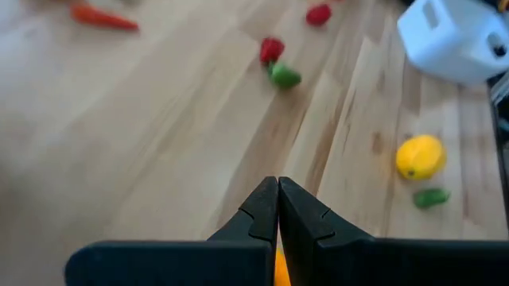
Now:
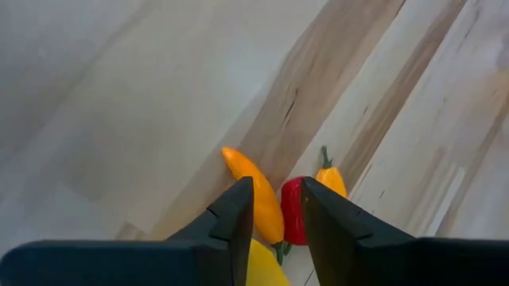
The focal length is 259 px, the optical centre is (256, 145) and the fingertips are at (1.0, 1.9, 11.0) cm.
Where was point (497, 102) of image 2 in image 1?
[387, 176]
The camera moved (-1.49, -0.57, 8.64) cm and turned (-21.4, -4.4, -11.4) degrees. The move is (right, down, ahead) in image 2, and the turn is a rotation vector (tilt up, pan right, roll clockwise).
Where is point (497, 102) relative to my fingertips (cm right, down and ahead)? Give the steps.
In image 1: (387, 176)
Lens distortion: small
Corrected for the turn = (387, 176) rotated by (21.4, 4.4, 11.4) degrees = (415, 107)
Parallax in x = 415 - 497 = -82 px
Pixels from centre = 415 - 256 = 159 px
Depth = (focal length × move right - pixels from centre × move ahead) / parallax = (259 × (-1.49) - 159 × 8.64) / (-82) = (-385.91 - 1373.76) / (-82) = -1759.67 / (-82) = 21.5 cm
Right of the camera ≈ 20.4 cm
Down from the camera ≈ -3.6 cm
Offset = (right, down, depth) - fingertips = (20.4, -3.6, 21.5) - (1.0, 1.9, 11.0) = (19.4, -5.5, 10.5) cm
Between the fingers? no
